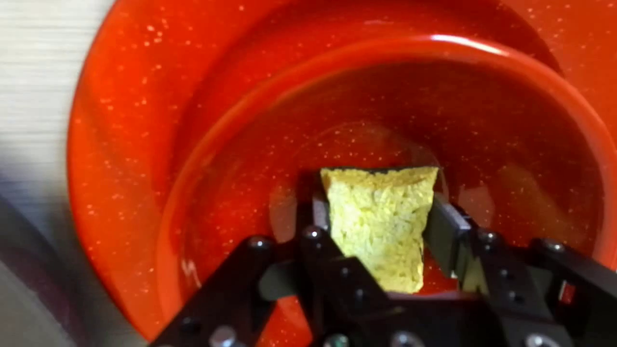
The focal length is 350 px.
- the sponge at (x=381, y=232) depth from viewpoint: 15.6cm
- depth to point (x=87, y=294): 19.1cm
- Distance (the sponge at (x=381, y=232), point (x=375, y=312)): 7.6cm
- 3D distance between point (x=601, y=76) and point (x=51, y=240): 26.1cm
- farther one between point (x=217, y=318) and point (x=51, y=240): Point (x=51, y=240)
